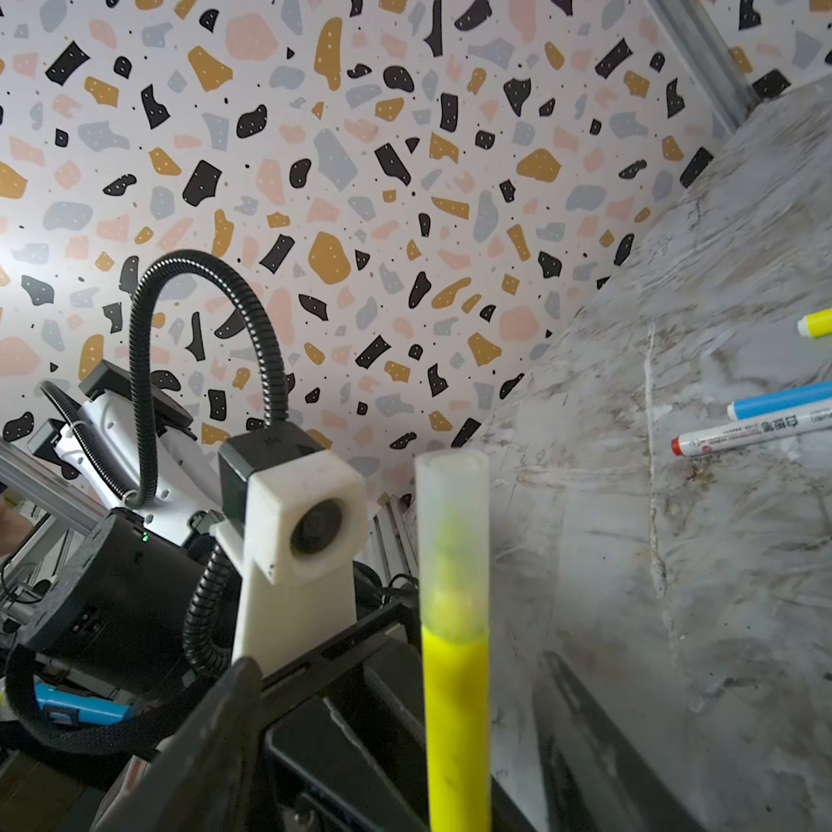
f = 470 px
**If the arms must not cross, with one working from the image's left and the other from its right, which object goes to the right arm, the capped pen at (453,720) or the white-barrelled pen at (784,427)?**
The white-barrelled pen

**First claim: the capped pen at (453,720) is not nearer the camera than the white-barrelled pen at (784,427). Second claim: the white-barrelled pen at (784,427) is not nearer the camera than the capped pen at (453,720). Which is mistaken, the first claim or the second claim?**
The first claim

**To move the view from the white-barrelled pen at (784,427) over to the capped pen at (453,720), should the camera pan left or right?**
Left

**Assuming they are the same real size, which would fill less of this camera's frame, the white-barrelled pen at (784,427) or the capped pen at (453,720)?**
The white-barrelled pen

